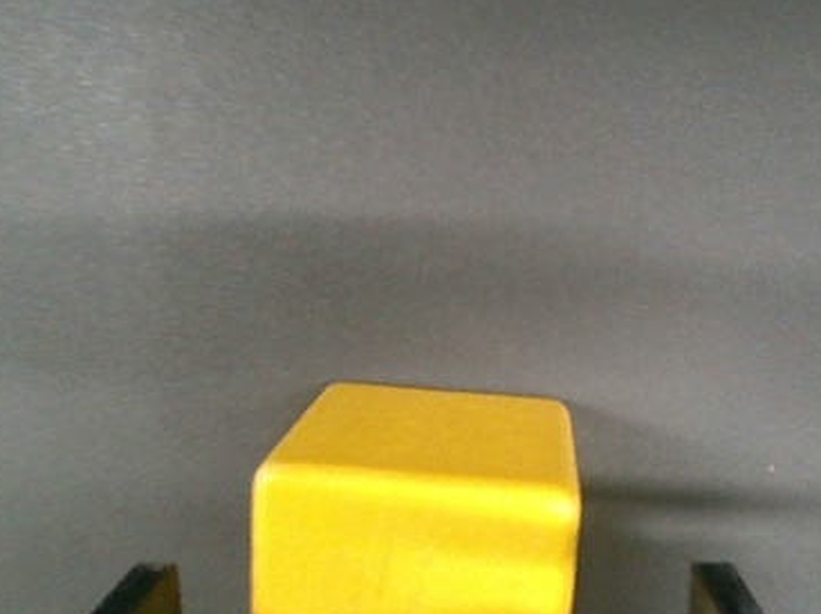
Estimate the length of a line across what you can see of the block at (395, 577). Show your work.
Actual size ≈ 4.7 cm
Opposite edges: (254, 566), (574, 593)
Size in pixels = sqrt((574 - 254)^2 + (593 - 566)^2) = 321 px
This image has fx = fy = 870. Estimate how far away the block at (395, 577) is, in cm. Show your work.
Distance from the camera = focal length * actual size / size in pixels = 870 * 4.7 / 321 = 12.7 cm
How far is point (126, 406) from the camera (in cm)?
17.6
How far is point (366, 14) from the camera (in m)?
0.162
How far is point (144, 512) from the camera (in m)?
0.179
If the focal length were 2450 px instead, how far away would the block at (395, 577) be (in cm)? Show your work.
Distance from the camera = focal length * actual size / size in pixels = 2450 * 4.7 / 321 = 35.9 cm
